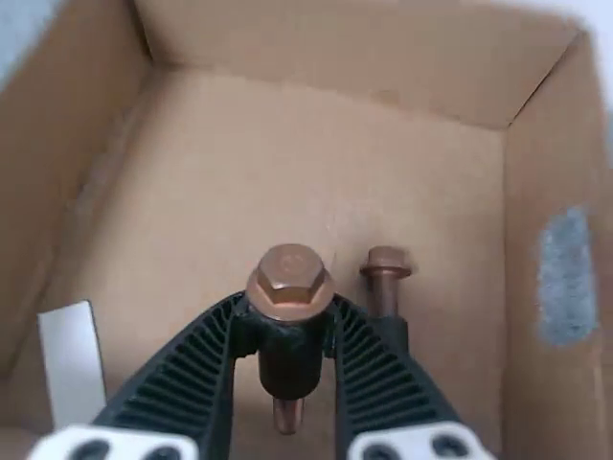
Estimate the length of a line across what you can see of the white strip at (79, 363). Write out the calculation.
Physical size ≈ 2.0 cm
Edges: (44, 369), (100, 360)
Size in pixels = √((100 - 44)² + (369 - 360)²) = 57 px
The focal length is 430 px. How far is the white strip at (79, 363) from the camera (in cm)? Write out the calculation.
Distance from the camera = focal length · physical size / size in pixels = 430 · 2.0 / 57 = 15.1 cm
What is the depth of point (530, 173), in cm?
19.1
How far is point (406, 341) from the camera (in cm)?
16.9
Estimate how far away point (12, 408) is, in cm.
15.4
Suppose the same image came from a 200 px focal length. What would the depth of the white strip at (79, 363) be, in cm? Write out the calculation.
Distance from the camera = focal length · physical size / size in pixels = 200 · 2.0 / 57 = 7.0 cm
